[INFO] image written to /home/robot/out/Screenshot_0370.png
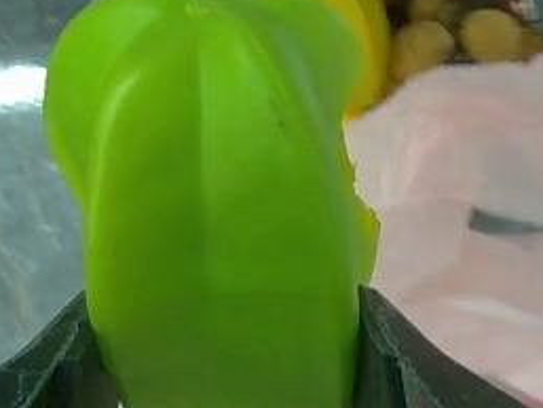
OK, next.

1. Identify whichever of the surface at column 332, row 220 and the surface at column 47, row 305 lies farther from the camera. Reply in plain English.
Of the surface at column 332, row 220 and the surface at column 47, row 305, the more distant from the viewpoint is the surface at column 47, row 305.
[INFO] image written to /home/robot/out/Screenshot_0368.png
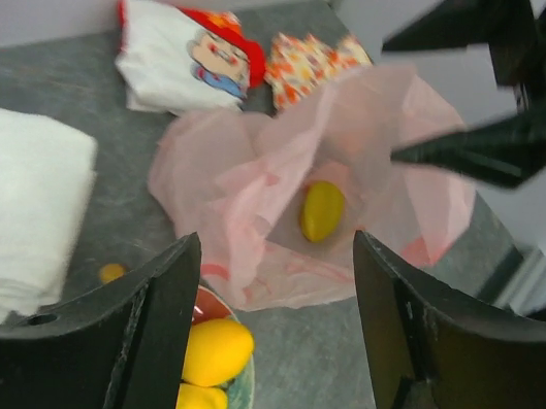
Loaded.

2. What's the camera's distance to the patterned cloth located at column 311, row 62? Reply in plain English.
From where the picture was taken, the patterned cloth located at column 311, row 62 is about 0.771 metres away.
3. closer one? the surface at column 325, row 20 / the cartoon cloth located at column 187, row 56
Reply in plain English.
Of the surface at column 325, row 20 and the cartoon cloth located at column 187, row 56, the camera is closer to the cartoon cloth located at column 187, row 56.
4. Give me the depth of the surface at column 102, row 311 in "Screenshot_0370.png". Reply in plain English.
Along the camera's viewing axis, the surface at column 102, row 311 in "Screenshot_0370.png" is 0.119 metres out.
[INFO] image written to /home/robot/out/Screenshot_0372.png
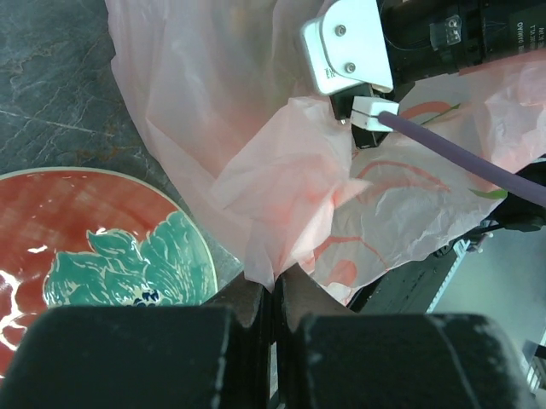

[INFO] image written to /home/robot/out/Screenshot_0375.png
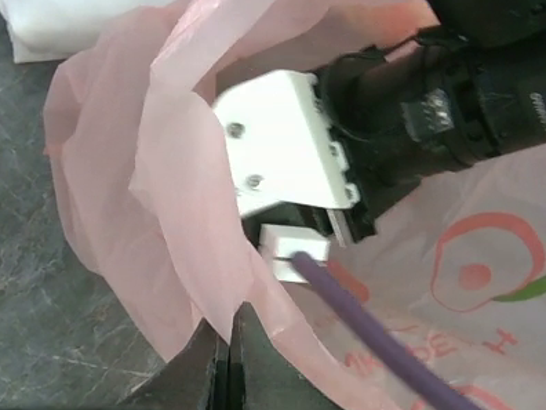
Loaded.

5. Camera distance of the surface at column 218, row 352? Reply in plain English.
The image puts the surface at column 218, row 352 at a depth of 0.103 metres.
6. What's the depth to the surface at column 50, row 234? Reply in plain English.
Relative to the camera, the surface at column 50, row 234 sits at a depth of 0.352 metres.
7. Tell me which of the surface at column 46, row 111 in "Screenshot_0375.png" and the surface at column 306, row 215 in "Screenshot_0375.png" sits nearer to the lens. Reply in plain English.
Depth-wise, of the surface at column 46, row 111 in "Screenshot_0375.png" and the surface at column 306, row 215 in "Screenshot_0375.png", the nearer is the surface at column 306, row 215 in "Screenshot_0375.png".
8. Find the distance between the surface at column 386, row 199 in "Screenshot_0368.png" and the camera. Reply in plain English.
The z-distance from the camera to the surface at column 386, row 199 in "Screenshot_0368.png" is 0.508 metres.
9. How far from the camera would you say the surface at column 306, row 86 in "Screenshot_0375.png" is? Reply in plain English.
The surface at column 306, row 86 in "Screenshot_0375.png" has a depth from the camera of 0.211 metres.
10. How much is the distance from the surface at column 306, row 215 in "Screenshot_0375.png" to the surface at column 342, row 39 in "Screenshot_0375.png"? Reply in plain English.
As the crow flies, the surface at column 306, row 215 in "Screenshot_0375.png" to the surface at column 342, row 39 in "Screenshot_0375.png" is 0.080 metres.
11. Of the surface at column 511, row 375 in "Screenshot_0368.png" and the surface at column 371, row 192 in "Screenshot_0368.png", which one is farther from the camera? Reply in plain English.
As for the surface at column 371, row 192 in "Screenshot_0368.png" and the surface at column 511, row 375 in "Screenshot_0368.png", the farther away is the surface at column 371, row 192 in "Screenshot_0368.png".
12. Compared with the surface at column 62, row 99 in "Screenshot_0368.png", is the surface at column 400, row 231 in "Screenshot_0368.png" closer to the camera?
yes
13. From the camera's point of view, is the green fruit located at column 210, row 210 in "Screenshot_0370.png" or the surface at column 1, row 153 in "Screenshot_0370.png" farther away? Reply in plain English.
Checking the surface at column 1, row 153 in "Screenshot_0370.png" against the green fruit located at column 210, row 210 in "Screenshot_0370.png", the farther from the camera turns out to be the surface at column 1, row 153 in "Screenshot_0370.png".
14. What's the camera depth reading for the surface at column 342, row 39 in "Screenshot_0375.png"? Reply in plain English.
The estimated depth of the surface at column 342, row 39 in "Screenshot_0375.png" from the camera is 0.235 metres.
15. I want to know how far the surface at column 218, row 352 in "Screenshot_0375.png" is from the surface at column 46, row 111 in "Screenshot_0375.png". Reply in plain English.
Measured in 3D, the distance from the surface at column 218, row 352 in "Screenshot_0375.png" to the surface at column 46, row 111 in "Screenshot_0375.png" is 0.295 metres.
